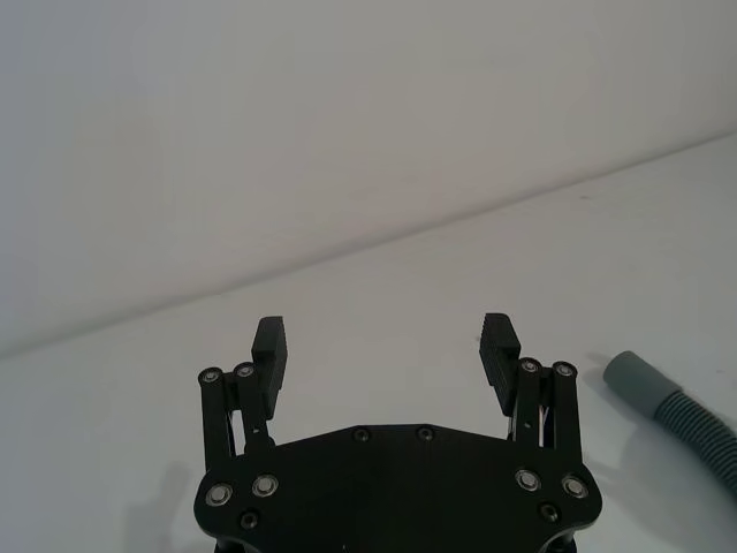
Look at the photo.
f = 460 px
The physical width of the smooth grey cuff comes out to 1.0 inches.
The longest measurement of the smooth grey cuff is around 1.5 inches.
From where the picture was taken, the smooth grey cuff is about 11.1 inches away.
